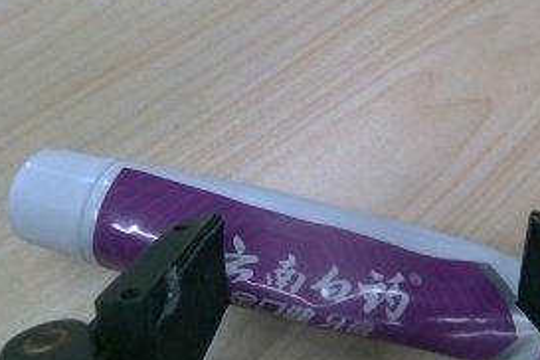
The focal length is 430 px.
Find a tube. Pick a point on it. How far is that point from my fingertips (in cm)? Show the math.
Where the fingertips would meet: pixel (369, 240), depth ≈ 11.4 cm
Tube: pixel (355, 273), depth ≈ 9.2 cm
Forward = object depth − fingertip depth = 9.2 − 11.4 = -2.2 cm
Right of the fingertips ≈ -0.5 cm
Down from the fingertips ≈ 0.6 cm
Distance = √(forward² + right² + down²) = √((-2.2)² + (-0.5)² + 0.6²) = 2.3 cm
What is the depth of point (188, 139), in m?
0.142
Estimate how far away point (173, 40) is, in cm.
14.9
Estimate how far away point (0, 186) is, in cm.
13.2
